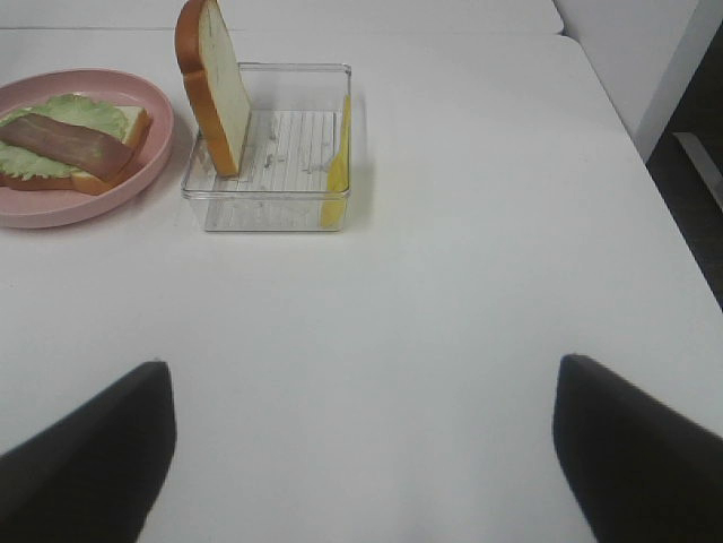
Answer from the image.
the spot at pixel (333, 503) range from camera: 33 cm
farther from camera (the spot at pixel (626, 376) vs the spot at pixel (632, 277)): the spot at pixel (632, 277)
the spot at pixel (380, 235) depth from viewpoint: 47 cm
